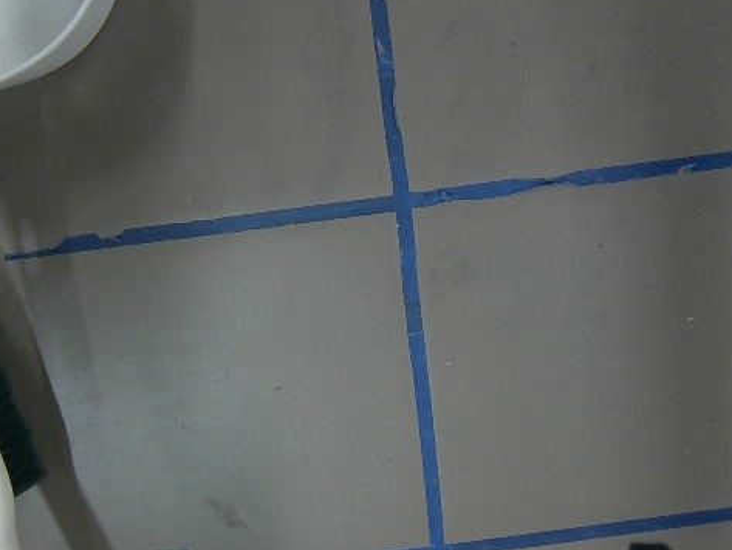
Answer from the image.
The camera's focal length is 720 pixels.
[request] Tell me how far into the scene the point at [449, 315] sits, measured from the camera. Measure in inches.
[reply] Roughly 18.5 inches from the viewpoint.
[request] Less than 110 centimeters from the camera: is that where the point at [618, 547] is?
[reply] Yep.
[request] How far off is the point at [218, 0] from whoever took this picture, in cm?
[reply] Approximately 43.4 centimeters.
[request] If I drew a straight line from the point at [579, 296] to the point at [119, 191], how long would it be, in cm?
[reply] ~30.0 centimeters
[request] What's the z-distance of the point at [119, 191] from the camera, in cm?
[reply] 44.5 centimeters or so.
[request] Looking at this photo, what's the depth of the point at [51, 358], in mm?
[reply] Maybe 457 millimeters.
